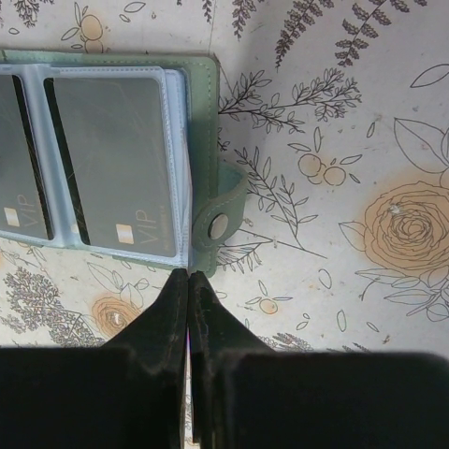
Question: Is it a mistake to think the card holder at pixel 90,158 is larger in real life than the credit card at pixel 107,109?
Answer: no

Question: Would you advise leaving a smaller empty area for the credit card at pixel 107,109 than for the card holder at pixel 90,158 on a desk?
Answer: yes

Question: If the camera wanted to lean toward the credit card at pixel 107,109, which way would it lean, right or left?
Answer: left

